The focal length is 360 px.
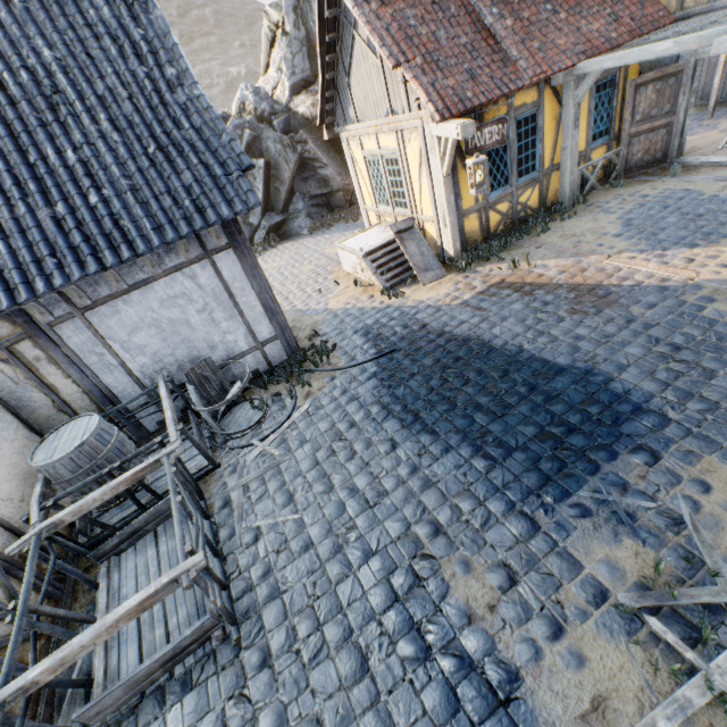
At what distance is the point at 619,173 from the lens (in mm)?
9398

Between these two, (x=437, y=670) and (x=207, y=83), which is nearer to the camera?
(x=437, y=670)

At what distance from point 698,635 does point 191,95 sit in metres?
7.77

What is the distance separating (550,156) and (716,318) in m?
5.50

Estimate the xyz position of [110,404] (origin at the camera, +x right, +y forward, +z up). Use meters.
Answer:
(-4.11, 5.91, -0.67)

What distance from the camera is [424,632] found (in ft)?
10.4

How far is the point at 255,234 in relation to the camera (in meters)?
14.5

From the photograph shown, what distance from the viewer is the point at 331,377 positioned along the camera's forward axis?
6.43 metres

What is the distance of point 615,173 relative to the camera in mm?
9406

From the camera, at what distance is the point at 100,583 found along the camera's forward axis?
427 cm

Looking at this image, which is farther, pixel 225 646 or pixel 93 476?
pixel 93 476

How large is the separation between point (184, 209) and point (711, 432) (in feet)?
21.6

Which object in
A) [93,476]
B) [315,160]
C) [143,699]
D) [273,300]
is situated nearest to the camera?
[143,699]

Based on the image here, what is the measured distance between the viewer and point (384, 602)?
342 centimetres

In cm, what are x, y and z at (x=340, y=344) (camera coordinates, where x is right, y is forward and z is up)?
(-46, 720, 37)

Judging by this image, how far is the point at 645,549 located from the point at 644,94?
1033cm

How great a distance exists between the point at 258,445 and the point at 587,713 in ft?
14.8

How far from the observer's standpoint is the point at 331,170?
1384 centimetres

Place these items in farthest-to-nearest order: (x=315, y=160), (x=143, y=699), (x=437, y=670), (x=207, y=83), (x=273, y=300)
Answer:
(x=207, y=83) > (x=315, y=160) > (x=273, y=300) > (x=143, y=699) > (x=437, y=670)

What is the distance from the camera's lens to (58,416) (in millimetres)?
5656

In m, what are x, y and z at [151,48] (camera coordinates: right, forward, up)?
(-2.90, 4.97, 4.31)

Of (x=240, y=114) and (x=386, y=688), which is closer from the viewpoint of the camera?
(x=386, y=688)

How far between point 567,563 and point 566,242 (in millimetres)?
6827
